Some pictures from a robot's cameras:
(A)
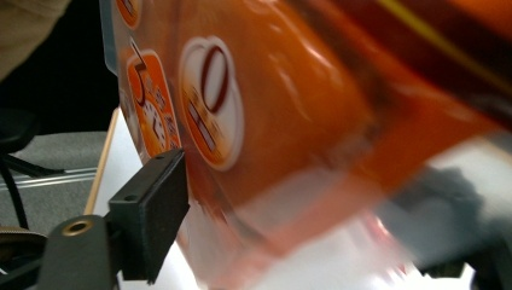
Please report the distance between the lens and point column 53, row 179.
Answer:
around 46 inches
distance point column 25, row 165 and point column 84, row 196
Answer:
around 12 inches
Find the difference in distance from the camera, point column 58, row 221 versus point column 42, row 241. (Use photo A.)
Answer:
around 27 inches
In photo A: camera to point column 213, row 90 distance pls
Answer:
around 4 inches
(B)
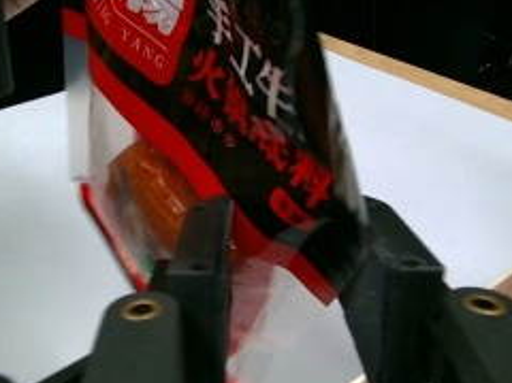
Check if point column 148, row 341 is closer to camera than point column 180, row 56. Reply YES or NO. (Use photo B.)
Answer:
YES
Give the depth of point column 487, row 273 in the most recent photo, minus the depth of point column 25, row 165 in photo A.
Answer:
-33 inches
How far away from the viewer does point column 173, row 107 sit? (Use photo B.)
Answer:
around 5 inches
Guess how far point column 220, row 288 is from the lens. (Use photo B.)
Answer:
around 3 inches
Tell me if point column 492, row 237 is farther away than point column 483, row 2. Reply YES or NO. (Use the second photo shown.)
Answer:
NO
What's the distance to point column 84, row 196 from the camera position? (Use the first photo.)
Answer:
around 43 inches
